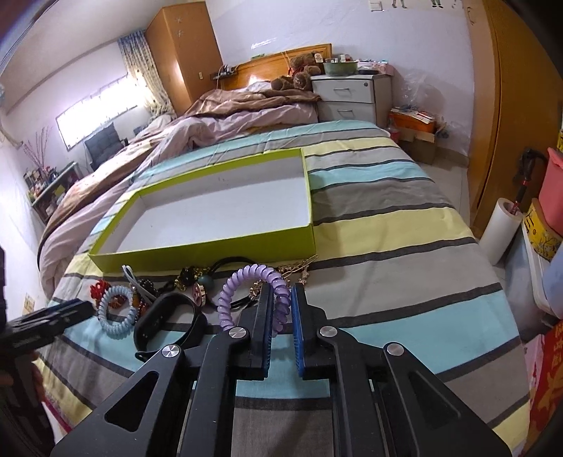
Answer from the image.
<question>How far away does the empty lime-green box seen at (211, 249) sit from the point where this was shot? A rough figure will do.</question>
<answer>It's about 167 millimetres away.</answer>
<question>How far is the empty lime-green box seen at (211, 249) to the spot at (270, 67)? A rough figure will do.</question>
<answer>Approximately 2108 millimetres.</answer>
<question>Not the pixel distance, the real one: how far is the white nightstand seen at (351, 94) from the spot at (350, 178)? A rough figure will do.</question>
<answer>Around 1092 millimetres, point to point.</answer>
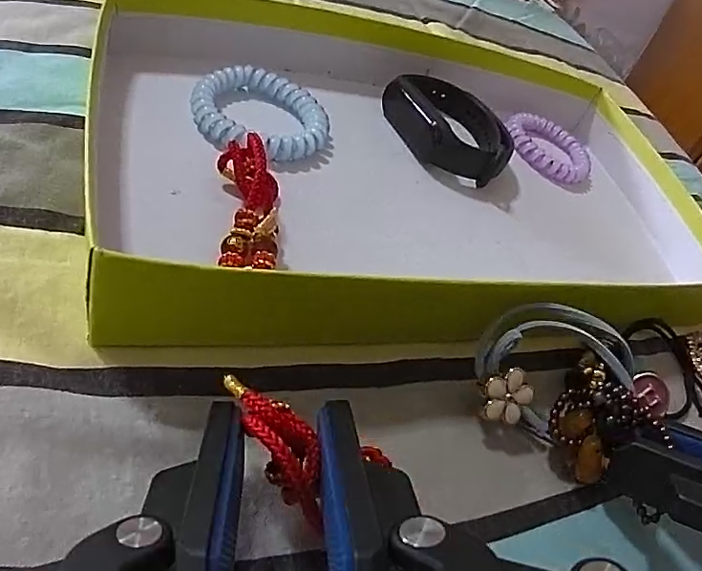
<question>How far away does the green box lid seen at (387, 311) sit from the point where this was shot? A rough figure will do.</question>
<answer>It's about 156 millimetres away.</answer>
<question>How far is the black wristband seen at (446, 127) to the green box lid seen at (387, 311)? A rough figure will do.</question>
<answer>Approximately 109 millimetres.</answer>
<question>Not the pixel distance, the real one: how far is the spot at (250, 100) from the cream flower seen at (506, 397)? A rough figure will do.</question>
<answer>Around 150 millimetres, point to point.</answer>
